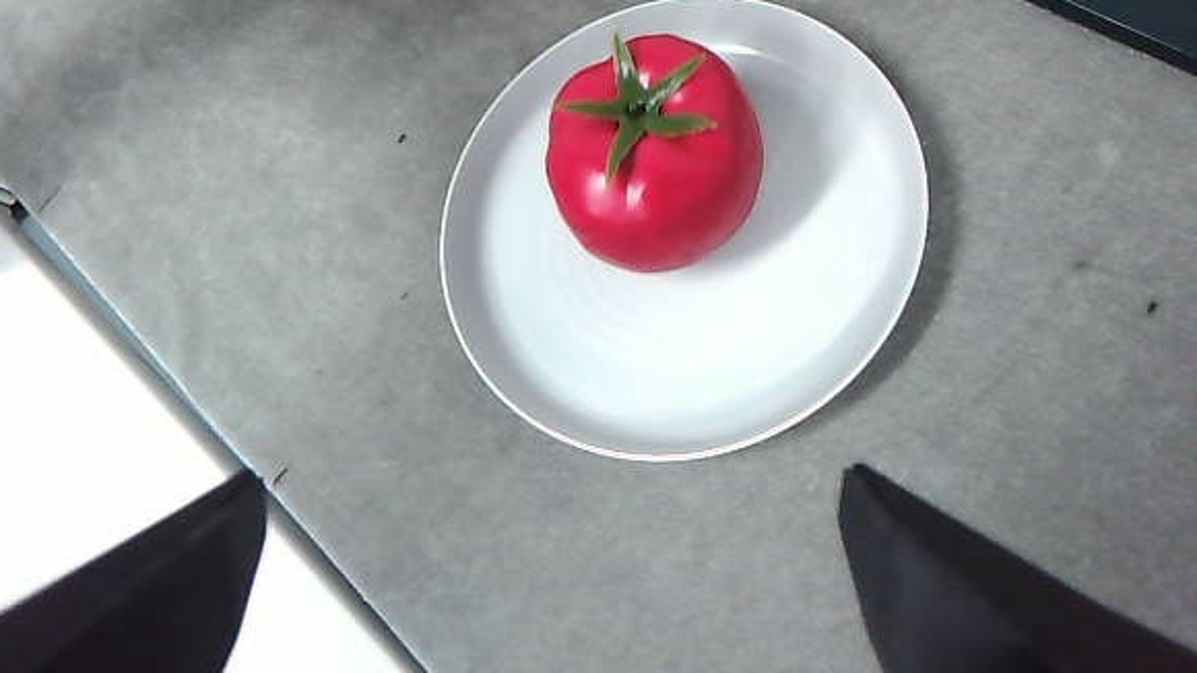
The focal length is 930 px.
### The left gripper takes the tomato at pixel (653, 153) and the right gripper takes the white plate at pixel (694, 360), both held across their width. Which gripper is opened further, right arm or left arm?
right arm

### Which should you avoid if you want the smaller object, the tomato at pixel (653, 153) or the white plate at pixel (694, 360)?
the white plate

